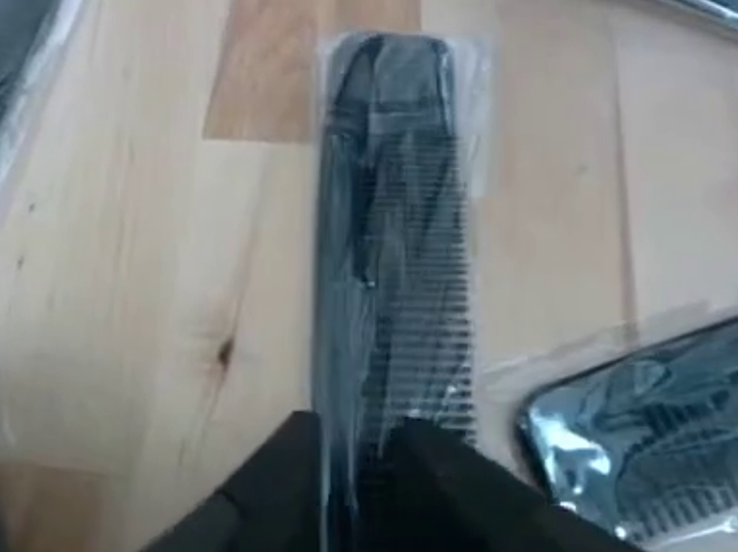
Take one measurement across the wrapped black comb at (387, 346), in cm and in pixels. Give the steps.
Actual size ≈ 2.2 cm
Edges: (312, 346), (472, 346)
Size in pixels = 472 - 312 = 160 px
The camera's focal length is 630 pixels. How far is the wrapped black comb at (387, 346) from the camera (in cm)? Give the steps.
Depth = focal length * actual size / size in pixels = 630 * 2.2 / 160 = 8.7 cm
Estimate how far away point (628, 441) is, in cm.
8.5
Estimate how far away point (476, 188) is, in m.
0.094
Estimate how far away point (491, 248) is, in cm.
9.1
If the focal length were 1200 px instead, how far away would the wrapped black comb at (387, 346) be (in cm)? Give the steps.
Depth = focal length * actual size / size in pixels = 1200 * 2.2 / 160 = 16.5 cm
